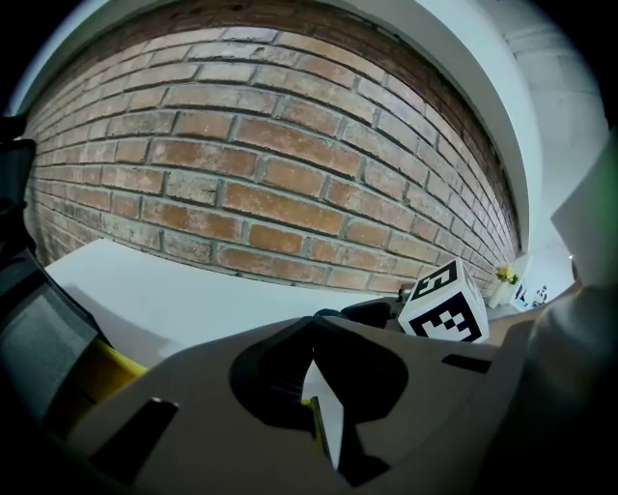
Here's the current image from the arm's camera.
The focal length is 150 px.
Can you see whether point (245, 183) or point (322, 280) is farther from the camera?
Point (322, 280) is further away.

How far does the camera sit from point (334, 298)? Measure in inches.
About 12.7 inches from the camera.

distance from camera to point (305, 268)? Measure in inches.
About 12.1 inches from the camera.

Estimate depth: point (337, 285). Measure in inches.
Maybe 13.4 inches.

How much more depth does point (394, 258) have than point (230, 232)? Measure in inches.
My estimate is 3.6 inches.

Find the real distance, not the image one, between point (322, 280) and point (337, 285). Measure in inches.
Looks like 1.7 inches.

How far would I have to move to get from point (245, 183) to point (305, 268) in a straight line? Measure in inches.
That's roughly 8.0 inches.

